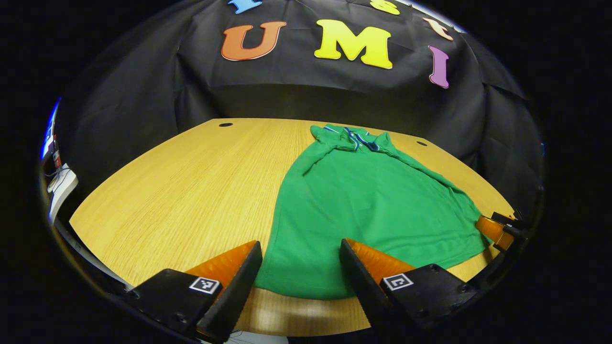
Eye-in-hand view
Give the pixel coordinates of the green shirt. (373, 205)
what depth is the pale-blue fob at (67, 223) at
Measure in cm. Pale-blue fob not found
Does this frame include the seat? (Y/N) N
